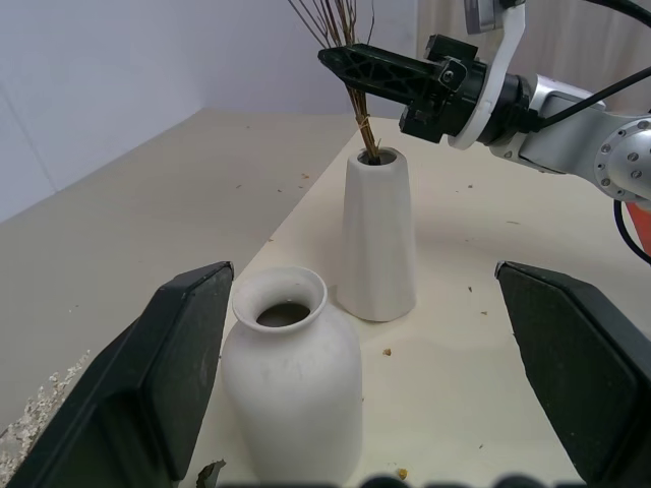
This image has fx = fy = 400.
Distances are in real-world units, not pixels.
- distance from point [413, 444] to point [245, 356]: 145 mm
- straight-line distance point [144, 338] to point [565, 163]: 308 mm
- point [565, 163] camera distance: 285 mm
- 3D distance between point [424, 306] and point [202, 287]: 312 mm
